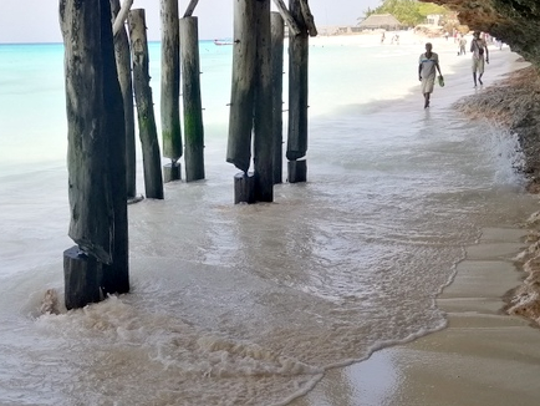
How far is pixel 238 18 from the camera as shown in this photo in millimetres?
5981

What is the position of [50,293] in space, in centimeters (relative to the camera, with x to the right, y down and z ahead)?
(-122, 50, 401)

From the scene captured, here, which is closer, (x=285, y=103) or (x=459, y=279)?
(x=459, y=279)

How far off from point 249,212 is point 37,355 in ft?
10.1

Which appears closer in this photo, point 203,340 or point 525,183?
point 203,340

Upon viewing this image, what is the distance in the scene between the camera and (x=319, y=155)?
10.1 m

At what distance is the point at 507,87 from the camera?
15.6 m

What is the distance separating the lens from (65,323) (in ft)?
11.9

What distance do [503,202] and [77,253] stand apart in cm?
371

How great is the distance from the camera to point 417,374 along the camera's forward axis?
3.07 meters

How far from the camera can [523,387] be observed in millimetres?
2941

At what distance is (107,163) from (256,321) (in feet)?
3.65

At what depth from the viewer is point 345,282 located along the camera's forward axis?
14.1 feet

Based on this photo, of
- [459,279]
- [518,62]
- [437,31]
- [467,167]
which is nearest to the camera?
[459,279]

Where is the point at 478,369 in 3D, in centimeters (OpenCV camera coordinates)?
(82, 66, 310)

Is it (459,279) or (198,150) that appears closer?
(459,279)

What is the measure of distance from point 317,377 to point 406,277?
143cm

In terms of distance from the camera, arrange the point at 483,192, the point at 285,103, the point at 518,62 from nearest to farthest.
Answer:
the point at 483,192 → the point at 285,103 → the point at 518,62

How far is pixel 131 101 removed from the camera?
665 cm

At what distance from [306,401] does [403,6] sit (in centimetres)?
7808

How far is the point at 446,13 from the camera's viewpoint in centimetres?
5833

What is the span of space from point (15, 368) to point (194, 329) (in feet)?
2.81

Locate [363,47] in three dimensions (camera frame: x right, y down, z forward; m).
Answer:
(7.47, -12.49, 60.26)
